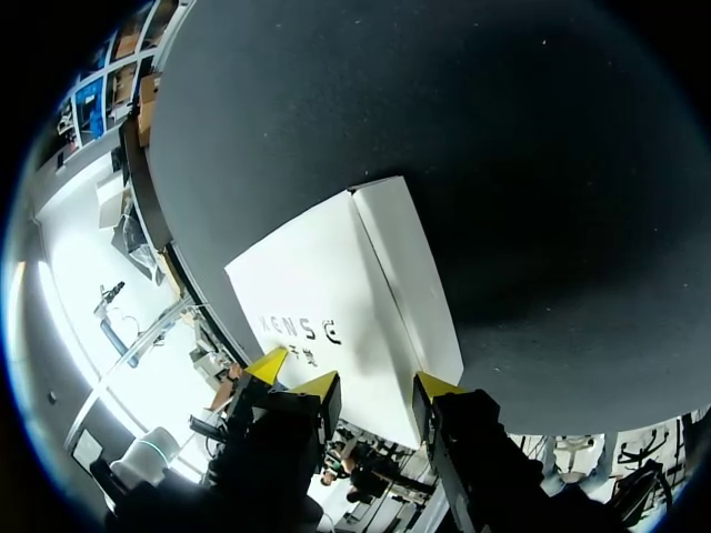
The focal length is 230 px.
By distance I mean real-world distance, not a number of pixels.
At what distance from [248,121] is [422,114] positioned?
144 mm

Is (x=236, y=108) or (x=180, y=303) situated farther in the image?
(x=180, y=303)

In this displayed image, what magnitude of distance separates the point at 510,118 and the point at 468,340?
132mm

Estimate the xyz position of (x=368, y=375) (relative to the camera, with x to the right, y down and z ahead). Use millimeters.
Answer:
(-2, 50, 121)

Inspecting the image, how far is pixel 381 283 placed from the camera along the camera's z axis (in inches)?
3.72

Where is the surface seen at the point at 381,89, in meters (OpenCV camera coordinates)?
(0.004, -0.094, 0.084)

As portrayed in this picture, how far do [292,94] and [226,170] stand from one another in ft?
0.416

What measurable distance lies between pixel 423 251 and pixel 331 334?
0.218ft

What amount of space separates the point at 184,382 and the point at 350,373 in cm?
340.4

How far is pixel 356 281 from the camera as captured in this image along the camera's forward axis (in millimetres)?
98

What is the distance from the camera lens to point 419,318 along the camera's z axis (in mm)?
107

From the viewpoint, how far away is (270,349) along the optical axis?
0.212m

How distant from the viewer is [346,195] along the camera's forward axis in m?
0.090

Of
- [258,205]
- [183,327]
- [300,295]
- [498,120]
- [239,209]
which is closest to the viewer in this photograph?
[498,120]

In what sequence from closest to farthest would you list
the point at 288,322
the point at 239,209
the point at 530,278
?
the point at 530,278 < the point at 288,322 < the point at 239,209

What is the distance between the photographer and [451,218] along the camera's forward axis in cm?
10.7

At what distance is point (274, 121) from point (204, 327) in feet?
4.674

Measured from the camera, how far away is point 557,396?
0.123 meters

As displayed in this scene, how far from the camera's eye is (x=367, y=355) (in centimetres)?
11.5

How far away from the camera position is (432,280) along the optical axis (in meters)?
0.120

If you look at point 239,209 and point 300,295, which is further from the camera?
point 239,209

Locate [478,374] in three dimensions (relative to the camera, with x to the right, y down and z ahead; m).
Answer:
(0.081, 0.069, 0.156)

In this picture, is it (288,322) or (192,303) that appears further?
(192,303)
